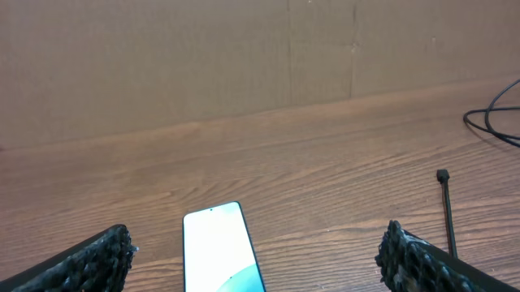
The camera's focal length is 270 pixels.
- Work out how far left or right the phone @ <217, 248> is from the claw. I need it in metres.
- Left: 0.047 m
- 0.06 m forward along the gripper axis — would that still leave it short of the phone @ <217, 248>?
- Yes
